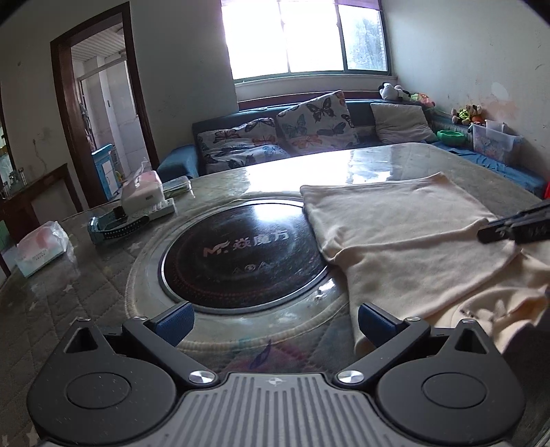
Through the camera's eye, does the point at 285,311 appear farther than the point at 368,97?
No

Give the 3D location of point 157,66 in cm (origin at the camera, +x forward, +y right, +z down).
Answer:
(151.4, -95.6, -139.7)

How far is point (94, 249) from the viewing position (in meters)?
0.363

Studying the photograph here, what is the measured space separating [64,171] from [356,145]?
8.461 feet

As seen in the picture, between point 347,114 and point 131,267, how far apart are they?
203.2cm

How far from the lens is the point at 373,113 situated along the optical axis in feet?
6.387

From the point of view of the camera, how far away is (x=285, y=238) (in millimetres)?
319

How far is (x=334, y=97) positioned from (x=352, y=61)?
125.7cm

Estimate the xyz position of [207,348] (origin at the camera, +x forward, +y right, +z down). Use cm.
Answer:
(19.1, -5.7, 8.7)

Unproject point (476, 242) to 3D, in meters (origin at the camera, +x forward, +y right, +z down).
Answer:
(0.236, 0.237, 0.001)

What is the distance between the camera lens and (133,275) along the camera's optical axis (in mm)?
289

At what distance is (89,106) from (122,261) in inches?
166.55

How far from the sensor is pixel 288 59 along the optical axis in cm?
230.7

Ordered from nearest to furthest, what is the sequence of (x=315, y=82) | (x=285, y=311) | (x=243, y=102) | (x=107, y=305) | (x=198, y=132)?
(x=285, y=311) → (x=107, y=305) → (x=198, y=132) → (x=243, y=102) → (x=315, y=82)

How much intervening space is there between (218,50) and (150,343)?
220.6 centimetres

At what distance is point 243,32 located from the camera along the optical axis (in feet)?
6.701

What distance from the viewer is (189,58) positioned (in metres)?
1.554

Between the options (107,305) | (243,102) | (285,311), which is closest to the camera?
(285,311)

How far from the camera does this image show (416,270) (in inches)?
8.61

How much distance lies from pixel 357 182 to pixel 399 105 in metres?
2.075

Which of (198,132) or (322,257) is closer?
(322,257)

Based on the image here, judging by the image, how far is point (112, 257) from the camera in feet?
1.094

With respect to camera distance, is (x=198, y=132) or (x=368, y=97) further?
(x=368, y=97)
